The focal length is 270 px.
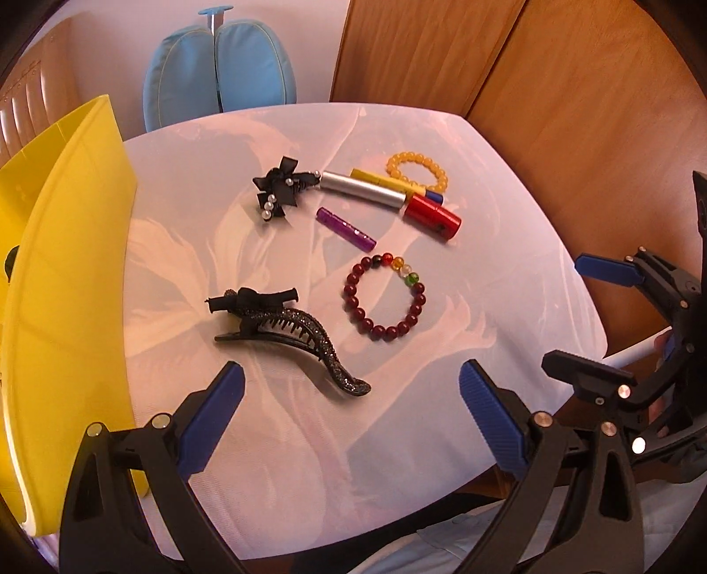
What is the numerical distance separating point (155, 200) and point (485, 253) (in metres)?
0.355

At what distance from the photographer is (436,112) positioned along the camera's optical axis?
403 millimetres

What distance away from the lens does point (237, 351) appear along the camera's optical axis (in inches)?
6.92

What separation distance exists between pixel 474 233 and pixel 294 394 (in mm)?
243

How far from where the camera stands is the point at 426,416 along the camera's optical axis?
0.180 meters

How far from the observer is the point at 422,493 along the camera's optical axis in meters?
0.151

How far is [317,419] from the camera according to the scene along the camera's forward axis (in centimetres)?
16.6

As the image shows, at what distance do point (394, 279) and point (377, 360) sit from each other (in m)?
0.071

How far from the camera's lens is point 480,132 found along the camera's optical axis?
0.437 metres

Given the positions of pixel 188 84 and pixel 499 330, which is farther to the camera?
pixel 188 84

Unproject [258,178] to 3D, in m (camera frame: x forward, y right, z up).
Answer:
(0.211, -0.080, 0.096)

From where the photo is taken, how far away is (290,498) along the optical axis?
13.7 cm

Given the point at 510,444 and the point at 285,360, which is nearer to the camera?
the point at 510,444

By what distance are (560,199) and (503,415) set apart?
0.434m

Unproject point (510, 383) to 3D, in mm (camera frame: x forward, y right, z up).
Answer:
(202, 144, -85)

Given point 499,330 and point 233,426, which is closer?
point 233,426

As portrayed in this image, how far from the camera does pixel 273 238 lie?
222mm
